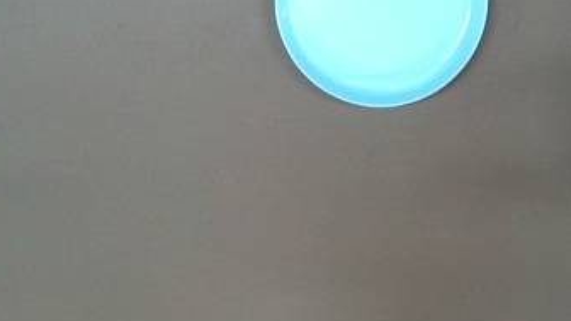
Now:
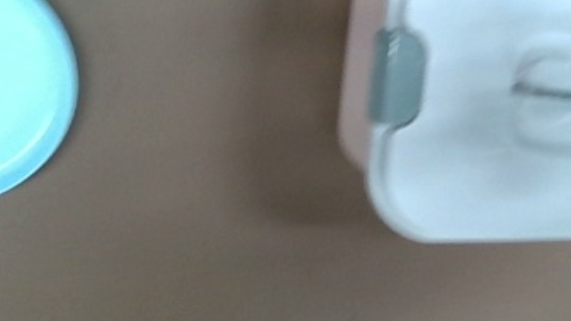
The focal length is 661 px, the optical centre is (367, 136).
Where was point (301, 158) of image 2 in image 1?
out of view
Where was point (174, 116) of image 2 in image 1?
[560, 56]
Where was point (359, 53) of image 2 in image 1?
out of view
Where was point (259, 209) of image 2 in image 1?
out of view
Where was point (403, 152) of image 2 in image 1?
out of view
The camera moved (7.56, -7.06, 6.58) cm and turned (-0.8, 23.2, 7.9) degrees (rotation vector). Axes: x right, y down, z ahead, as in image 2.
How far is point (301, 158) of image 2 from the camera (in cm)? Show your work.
Same point in image 1: out of view, so can't triangulate
Estimated depth: about 59.9 cm
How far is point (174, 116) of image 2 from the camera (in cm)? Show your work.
Same point in image 1: (560, 56)
Lens distortion: small
Corrected for the turn = (560, 56) rotated by (0.8, -23.2, -7.9) degrees = (275, 42)
Parallax in x = 275 - 174 = 101 px
Pixels from centre = 275 - 367 = -92 px
Depth = (focal length * move right - pixels from centre * move ahead) / parallax = (661 * 7.56 - (-92) * 6.58) / 101 = (4997.16 - (-605.36)) / 101 = 5602.52 / 101 = 55.5 cm
